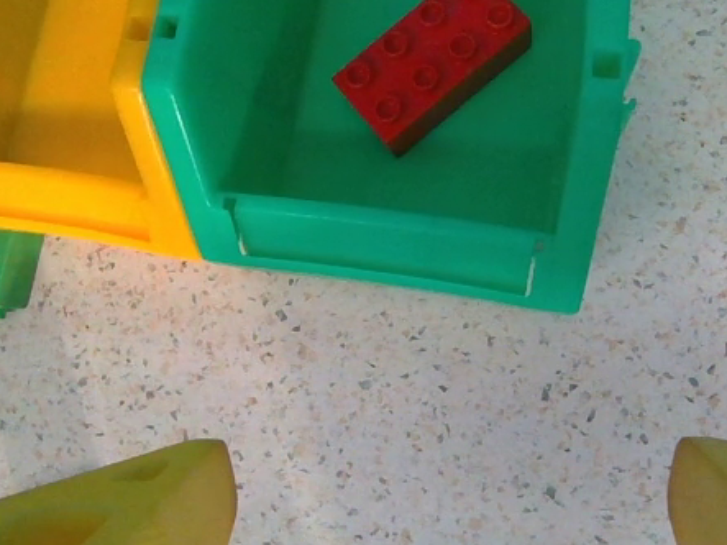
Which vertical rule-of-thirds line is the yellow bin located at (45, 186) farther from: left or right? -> right
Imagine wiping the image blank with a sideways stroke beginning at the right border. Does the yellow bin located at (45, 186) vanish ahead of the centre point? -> no
